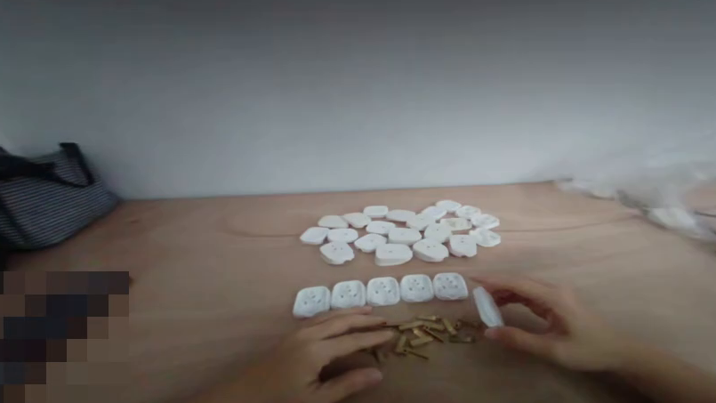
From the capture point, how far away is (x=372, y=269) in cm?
39.7

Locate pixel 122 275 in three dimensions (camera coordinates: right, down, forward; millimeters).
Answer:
(-308, 129, 466)

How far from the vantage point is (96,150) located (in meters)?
0.98

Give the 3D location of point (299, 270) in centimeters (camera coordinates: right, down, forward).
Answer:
(-7.4, 12.0, 41.5)

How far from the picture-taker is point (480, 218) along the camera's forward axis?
48.7 centimetres

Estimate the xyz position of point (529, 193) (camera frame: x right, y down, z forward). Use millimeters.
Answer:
(359, -20, 557)

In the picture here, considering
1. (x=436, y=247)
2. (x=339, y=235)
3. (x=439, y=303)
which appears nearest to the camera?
(x=439, y=303)

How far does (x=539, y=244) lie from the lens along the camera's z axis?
1.321ft

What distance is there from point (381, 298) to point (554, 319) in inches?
7.21

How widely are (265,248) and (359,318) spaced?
0.23 meters

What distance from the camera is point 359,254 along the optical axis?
0.43 metres

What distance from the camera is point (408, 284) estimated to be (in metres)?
0.36

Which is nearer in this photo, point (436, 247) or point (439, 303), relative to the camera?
point (439, 303)

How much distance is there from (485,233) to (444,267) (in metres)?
0.11

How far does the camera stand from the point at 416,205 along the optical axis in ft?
1.82

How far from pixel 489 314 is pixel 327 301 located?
0.18m

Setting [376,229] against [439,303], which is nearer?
[439,303]

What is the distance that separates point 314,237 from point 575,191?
1.748 feet

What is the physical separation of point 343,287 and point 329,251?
0.08 meters

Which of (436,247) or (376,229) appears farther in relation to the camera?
(376,229)

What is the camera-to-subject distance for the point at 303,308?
35.1cm

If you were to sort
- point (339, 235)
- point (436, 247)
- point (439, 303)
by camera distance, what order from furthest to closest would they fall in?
point (339, 235) > point (436, 247) > point (439, 303)

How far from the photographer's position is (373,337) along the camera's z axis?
0.28 m
